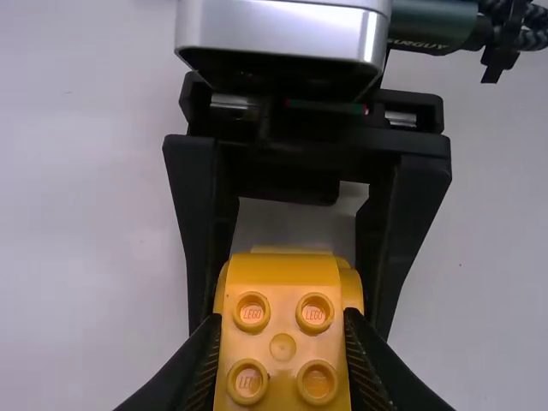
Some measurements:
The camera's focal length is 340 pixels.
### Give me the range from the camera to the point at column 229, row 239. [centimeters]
14.9 cm.

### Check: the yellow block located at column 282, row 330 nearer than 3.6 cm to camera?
No.

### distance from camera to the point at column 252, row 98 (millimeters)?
122 mm.

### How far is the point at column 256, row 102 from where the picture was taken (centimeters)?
12.2 cm.

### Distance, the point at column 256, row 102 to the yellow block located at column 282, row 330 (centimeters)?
8.0 cm.

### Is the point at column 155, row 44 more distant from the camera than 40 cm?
No.

